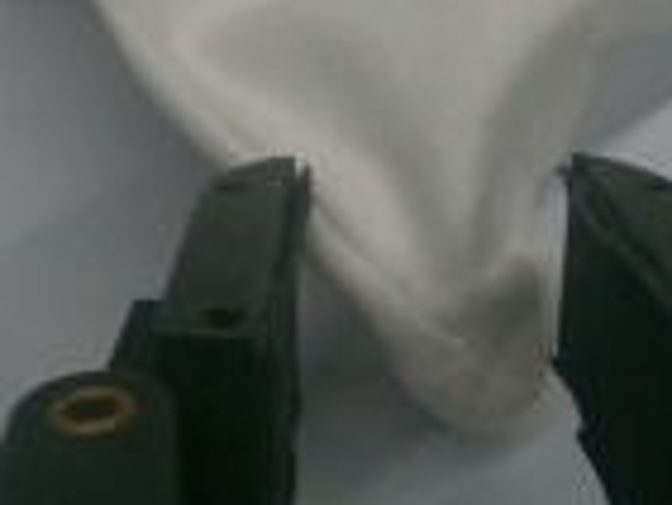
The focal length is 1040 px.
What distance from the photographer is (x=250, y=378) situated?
0.240ft

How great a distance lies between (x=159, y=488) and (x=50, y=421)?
0.035 ft

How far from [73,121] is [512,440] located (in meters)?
0.07

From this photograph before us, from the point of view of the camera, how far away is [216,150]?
0.371 feet

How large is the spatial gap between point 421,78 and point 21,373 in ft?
0.18

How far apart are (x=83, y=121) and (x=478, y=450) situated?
63 millimetres

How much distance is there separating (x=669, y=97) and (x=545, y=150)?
31 millimetres

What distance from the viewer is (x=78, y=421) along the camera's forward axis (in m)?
0.07

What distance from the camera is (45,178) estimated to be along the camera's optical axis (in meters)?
0.13

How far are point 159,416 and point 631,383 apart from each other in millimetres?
37

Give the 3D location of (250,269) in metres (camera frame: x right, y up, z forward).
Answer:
(-0.007, -0.001, 0.082)

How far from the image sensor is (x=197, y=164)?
0.12m

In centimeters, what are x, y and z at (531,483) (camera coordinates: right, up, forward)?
(2.2, -2.5, 11.7)

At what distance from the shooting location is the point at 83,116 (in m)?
0.13

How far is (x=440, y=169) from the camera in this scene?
0.368 feet

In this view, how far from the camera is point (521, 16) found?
12.6 centimetres

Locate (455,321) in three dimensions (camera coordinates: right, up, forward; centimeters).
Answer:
(1.2, -0.7, 10.5)

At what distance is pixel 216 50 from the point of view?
0.12 metres
